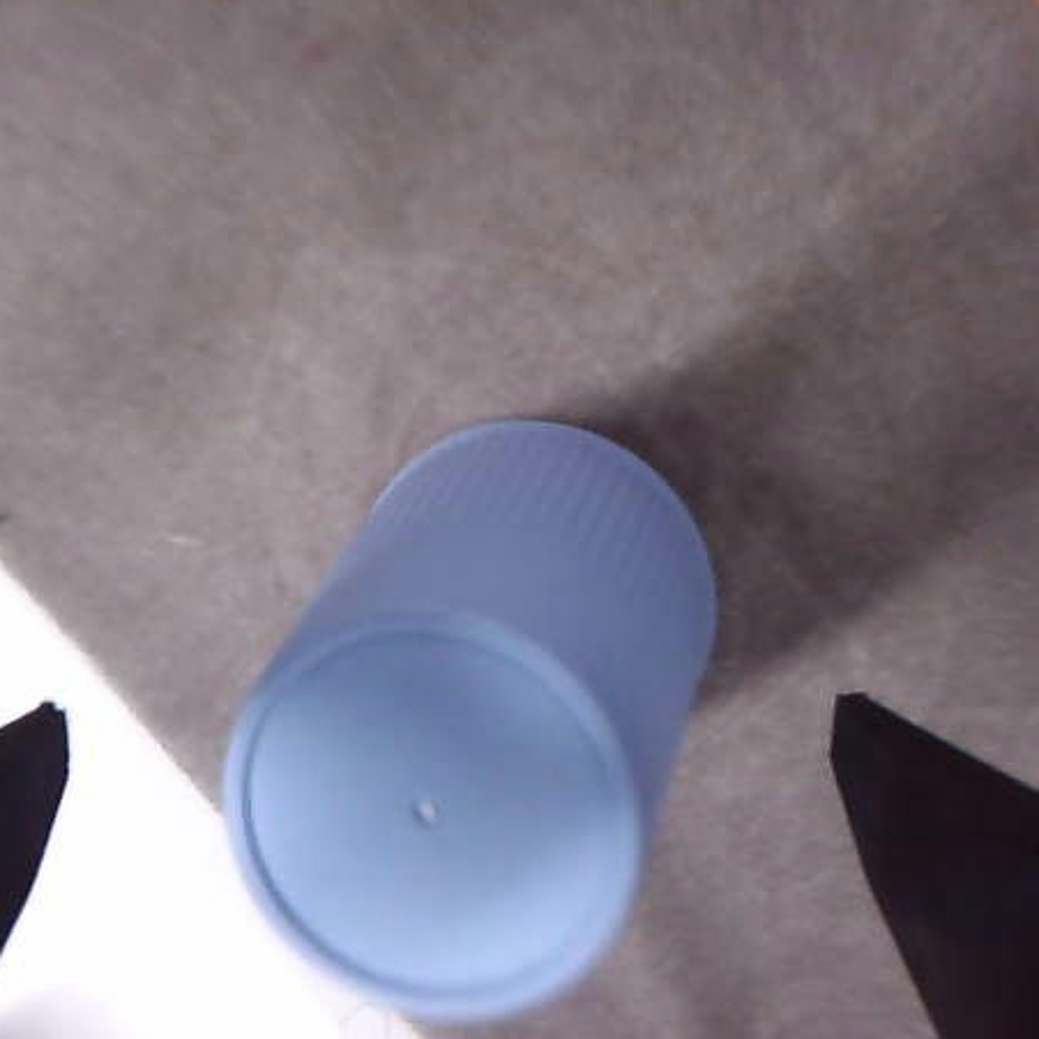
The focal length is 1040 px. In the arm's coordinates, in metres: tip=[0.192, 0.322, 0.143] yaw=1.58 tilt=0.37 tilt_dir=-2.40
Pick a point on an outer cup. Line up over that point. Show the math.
Outer cup: at (459, 733)
Spot straight below the gripper: (466, 720)
Offset right in the picture ≈ -0.001 m
Offset up in the picture ≈ -0.002 m
Picture right, in the arm's axes = (cos(yaw), sin(yaw)) = (cos(1.58), sin(1.58)) = (-0.009, 1.000)
Picture up, in the arm's axes = (-sin(yaw), cos(yaw)) = (-1.000, -0.009)
Move = offset right · picture right + offset up · picture up = -0.001 · (-0.009, 1.000) + (-0.002) · (-1.000, -0.009) = (0.002, -0.001) m
New position = tip + move = (0.192, 0.322) + (0.002, -0.001) = (0.194, 0.321) m
Length of the move = √(0.002² + (-0.001)²) = 0.002 m
Lined up to begin with (within 0.02 m)? 0.002 < 0.02, so yes
